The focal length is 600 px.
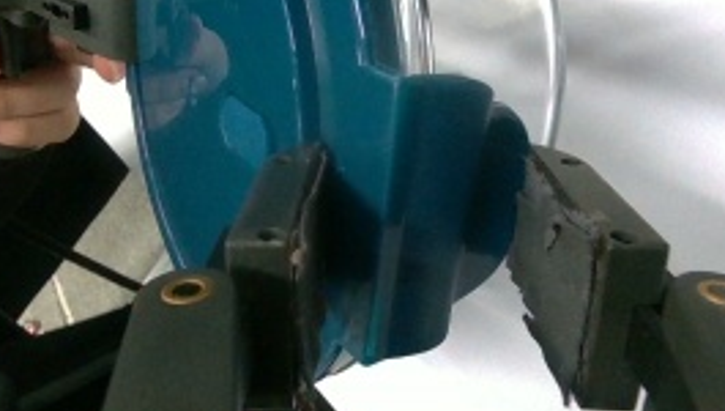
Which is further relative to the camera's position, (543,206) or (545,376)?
(545,376)

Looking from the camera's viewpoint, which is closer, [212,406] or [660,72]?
[212,406]

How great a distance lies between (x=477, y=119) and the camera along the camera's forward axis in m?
0.091

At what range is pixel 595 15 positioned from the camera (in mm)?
229

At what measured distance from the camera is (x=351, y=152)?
3.78 inches

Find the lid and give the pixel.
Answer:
(233,45)

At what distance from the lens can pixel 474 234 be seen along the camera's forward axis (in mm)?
106

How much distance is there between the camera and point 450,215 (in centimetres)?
9.5

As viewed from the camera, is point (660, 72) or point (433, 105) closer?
point (433, 105)

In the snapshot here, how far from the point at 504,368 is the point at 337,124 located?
0.428ft

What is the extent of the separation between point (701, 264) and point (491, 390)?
75mm

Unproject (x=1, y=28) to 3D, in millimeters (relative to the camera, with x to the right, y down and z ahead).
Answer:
(-138, -68, 222)

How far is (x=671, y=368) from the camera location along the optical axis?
0.215 feet

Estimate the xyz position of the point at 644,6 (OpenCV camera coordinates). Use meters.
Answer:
(0.105, -0.074, 0.217)

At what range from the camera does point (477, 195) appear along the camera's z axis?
0.103 meters

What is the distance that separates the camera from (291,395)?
0.236 ft

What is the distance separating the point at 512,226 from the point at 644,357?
0.038 meters
